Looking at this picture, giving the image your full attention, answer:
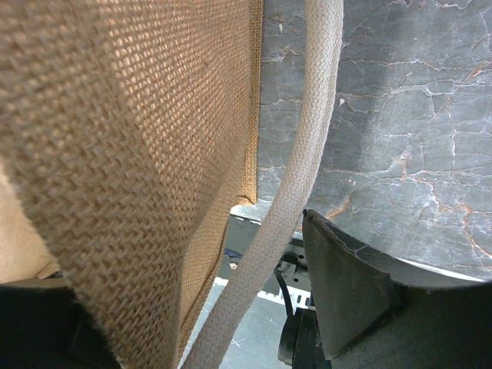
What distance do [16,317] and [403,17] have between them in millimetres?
265

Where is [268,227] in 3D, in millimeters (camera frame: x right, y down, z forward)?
(9, 17, 117)

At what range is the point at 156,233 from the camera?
76 millimetres

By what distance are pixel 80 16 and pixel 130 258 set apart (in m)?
0.049

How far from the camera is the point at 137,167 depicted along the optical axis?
6.8cm

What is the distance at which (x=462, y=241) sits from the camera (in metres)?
0.282

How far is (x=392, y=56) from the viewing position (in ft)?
0.747

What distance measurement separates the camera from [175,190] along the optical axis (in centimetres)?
8.6

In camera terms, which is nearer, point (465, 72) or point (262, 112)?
point (465, 72)

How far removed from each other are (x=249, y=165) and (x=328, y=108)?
7.14 inches

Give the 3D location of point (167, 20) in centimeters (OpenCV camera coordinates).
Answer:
(-2.2, -4.7, 8.4)

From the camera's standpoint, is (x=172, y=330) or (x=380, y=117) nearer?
(x=172, y=330)

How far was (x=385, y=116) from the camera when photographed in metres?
0.250

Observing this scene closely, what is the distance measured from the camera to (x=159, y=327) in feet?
0.265

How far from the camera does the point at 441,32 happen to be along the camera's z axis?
21.1cm

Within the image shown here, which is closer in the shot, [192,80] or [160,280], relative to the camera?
[160,280]
